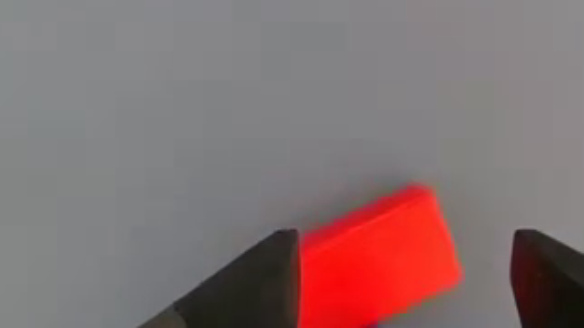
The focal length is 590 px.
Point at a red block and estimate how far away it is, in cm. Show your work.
Position in the image: (378, 263)
Edges: (335, 223), (384, 319)
Size in the image = sqrt((384 - 335)**2 + (319 - 223)**2) = 108 px
Actual size ~ 3.3 cm
Depth = focal length * actual size / size in the image = 590 * 3.3 / 108 = 18.0 cm
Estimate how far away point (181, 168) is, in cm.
16.9
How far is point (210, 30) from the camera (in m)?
0.165
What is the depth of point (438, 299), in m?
0.198
